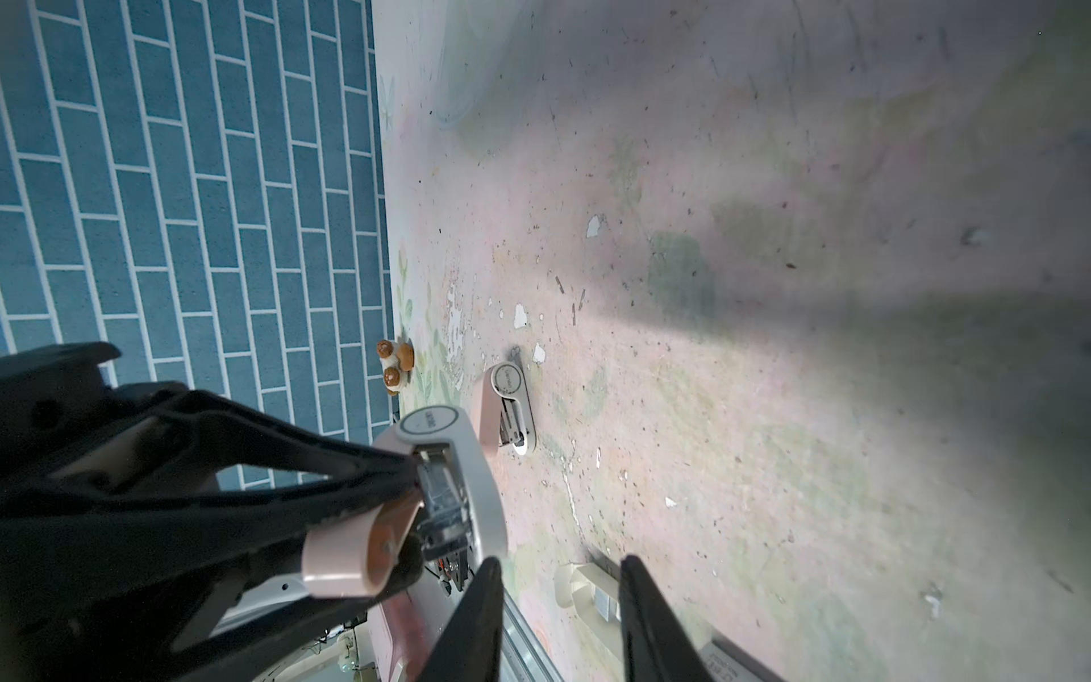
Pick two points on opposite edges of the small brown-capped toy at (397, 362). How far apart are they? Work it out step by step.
True size ≈ 6.8 cm
Opposite edges: (393, 343), (403, 387)
Apparent size = sqrt((403 - 393)^2 + (387 - 343)^2) = 45 px
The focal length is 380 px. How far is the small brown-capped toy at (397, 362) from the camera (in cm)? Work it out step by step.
Distance from the camera = focal length * true size / apparent size = 380 * 6.8 / 45 = 57.4 cm
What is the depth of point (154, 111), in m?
0.53
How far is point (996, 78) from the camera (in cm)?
8.8
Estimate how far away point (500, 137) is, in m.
0.29
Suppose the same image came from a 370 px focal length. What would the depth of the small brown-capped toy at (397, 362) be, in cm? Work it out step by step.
Distance from the camera = focal length * true size / apparent size = 370 * 6.8 / 45 = 55.9 cm
